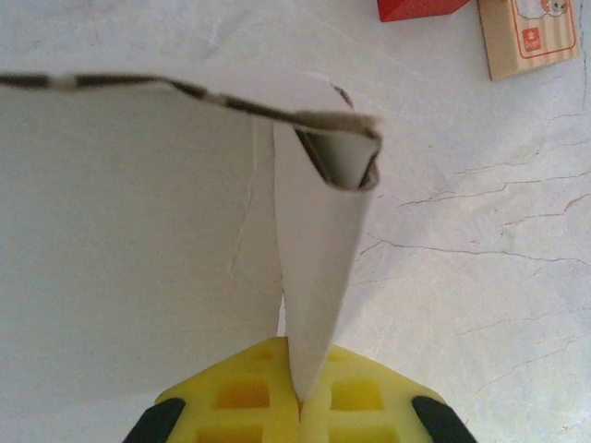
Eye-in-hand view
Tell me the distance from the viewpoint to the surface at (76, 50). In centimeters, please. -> 11.2 centimeters
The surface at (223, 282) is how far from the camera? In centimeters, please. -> 12.6 centimeters
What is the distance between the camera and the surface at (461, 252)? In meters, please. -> 0.151 meters
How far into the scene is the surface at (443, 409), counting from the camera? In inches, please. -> 2.4 inches
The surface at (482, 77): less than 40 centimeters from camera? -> Yes
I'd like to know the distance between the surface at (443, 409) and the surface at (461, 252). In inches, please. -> 4.1 inches
